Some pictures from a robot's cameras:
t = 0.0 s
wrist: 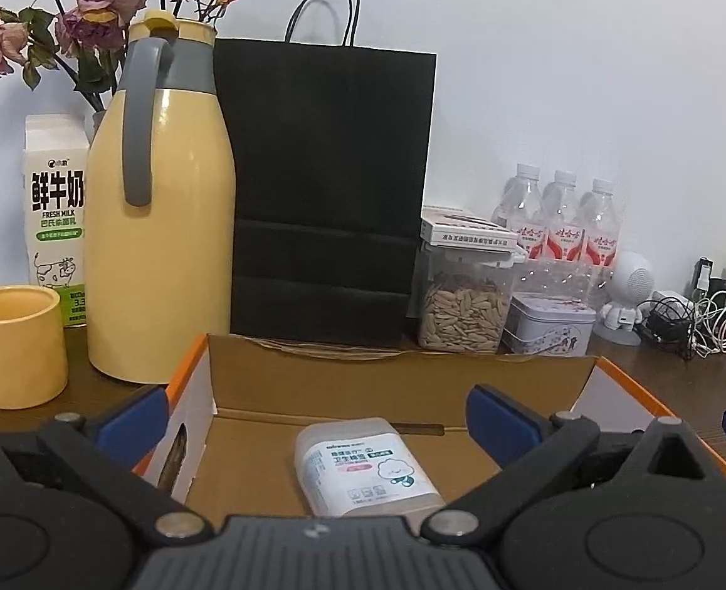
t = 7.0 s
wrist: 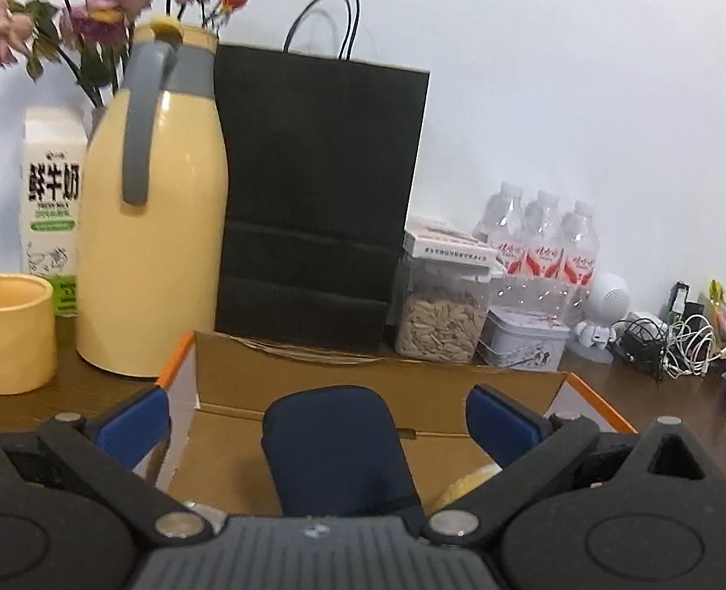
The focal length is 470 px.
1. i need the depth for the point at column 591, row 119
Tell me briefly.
About 24.2 in from the camera.
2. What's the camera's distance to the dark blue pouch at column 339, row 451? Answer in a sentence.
The camera is 8.6 in from the dark blue pouch at column 339, row 451.
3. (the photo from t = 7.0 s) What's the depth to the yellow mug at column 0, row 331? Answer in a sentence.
It's about 10.8 in away.
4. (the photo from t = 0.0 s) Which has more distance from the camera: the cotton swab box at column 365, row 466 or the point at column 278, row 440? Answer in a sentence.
That would be the point at column 278, row 440.
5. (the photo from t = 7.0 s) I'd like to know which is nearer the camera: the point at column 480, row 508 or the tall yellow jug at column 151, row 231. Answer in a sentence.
The nearer one is the point at column 480, row 508.
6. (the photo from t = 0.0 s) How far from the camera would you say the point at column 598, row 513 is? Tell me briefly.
2.3 in from the camera.
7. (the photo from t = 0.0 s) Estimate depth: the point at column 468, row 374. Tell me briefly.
Roughly 13.9 in from the viewpoint.
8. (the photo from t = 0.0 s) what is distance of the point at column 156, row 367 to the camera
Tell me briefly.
Around 14.2 in.
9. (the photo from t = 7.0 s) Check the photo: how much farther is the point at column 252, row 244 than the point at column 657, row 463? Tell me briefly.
Roughly 16.4 in farther from the camera.
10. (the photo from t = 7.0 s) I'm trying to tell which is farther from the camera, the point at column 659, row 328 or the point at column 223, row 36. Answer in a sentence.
The point at column 659, row 328 lies farther out.
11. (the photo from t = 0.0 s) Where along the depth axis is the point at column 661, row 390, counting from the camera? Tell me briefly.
Estimated at 18.8 in.
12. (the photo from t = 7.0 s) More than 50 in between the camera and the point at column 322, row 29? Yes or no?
No.
